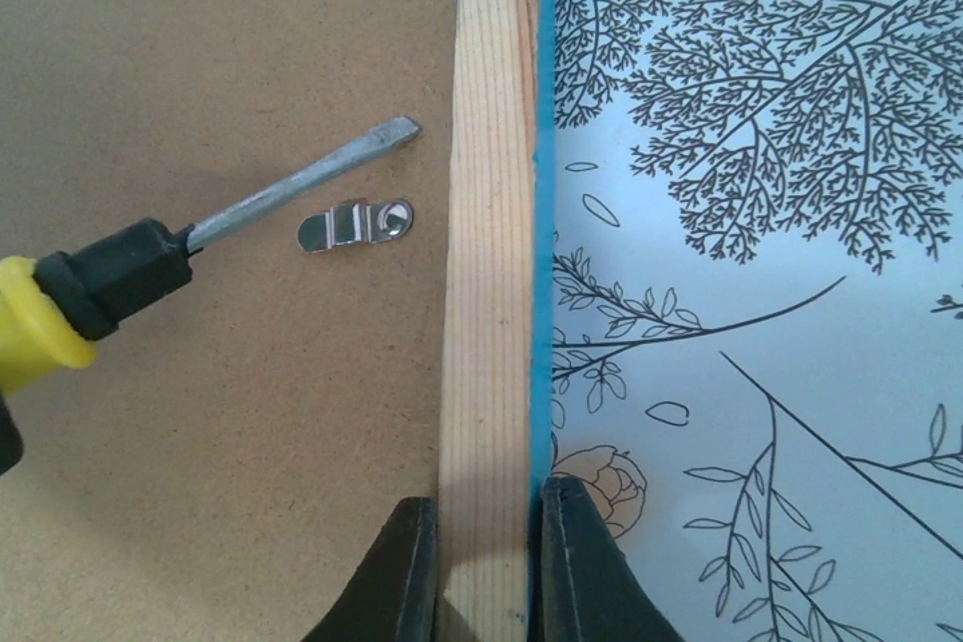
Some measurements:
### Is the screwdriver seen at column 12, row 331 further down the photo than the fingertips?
No

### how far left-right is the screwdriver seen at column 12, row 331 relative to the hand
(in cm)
6 cm left

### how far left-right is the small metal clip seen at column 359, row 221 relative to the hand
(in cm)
2 cm left

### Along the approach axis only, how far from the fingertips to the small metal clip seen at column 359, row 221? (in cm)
About 4 cm

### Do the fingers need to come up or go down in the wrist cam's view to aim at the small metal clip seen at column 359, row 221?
Up

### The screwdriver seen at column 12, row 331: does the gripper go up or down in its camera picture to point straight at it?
Up

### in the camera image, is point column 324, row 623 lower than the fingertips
Yes

